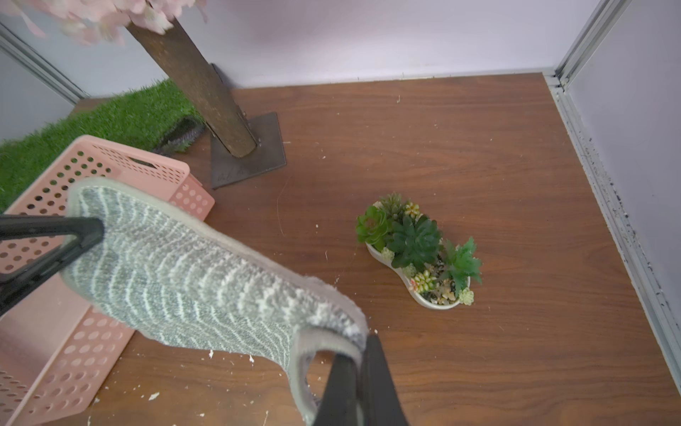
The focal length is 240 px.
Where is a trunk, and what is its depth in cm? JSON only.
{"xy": [173, 50], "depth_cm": 31.2}
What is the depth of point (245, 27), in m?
0.474
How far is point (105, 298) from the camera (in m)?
0.185
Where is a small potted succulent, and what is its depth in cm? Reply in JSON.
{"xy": [436, 268], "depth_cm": 29.7}
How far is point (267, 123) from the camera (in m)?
0.514
